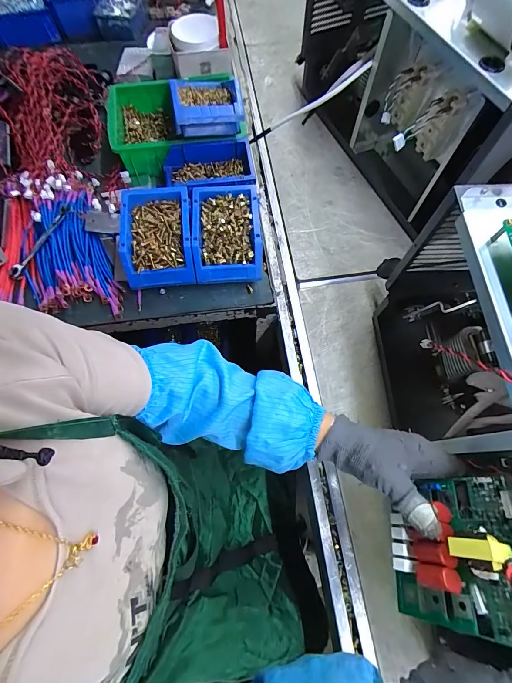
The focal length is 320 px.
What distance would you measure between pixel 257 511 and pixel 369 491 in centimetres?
24.0

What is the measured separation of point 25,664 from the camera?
0.560ft

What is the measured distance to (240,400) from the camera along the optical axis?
0.344m

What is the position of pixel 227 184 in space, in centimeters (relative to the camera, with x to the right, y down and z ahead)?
(-4.8, -25.9, 52.7)

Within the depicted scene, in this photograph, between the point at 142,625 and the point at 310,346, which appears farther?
the point at 310,346

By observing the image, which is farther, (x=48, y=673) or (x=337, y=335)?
(x=337, y=335)

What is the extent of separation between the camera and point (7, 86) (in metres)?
0.608

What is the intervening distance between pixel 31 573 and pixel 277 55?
1.040 m

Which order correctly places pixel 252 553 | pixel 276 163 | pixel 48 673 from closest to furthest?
pixel 48 673 < pixel 252 553 < pixel 276 163

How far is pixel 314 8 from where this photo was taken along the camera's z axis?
0.623 metres

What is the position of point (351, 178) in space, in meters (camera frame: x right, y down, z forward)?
(0.195, -0.332, 0.654)

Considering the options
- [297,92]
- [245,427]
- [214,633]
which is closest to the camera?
[245,427]

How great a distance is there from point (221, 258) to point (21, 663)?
46.1cm

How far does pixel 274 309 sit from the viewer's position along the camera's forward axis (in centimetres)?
53.9

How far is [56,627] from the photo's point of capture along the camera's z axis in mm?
189

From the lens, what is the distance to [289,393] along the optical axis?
13.62 inches

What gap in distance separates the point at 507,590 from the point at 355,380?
294mm

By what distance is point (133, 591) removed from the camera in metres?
0.241

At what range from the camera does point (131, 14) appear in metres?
0.735

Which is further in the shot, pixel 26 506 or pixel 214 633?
pixel 214 633

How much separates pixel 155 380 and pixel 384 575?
39.1 centimetres

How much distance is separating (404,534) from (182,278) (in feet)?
1.429

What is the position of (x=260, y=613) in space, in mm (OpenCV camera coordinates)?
(6, 397, 469)
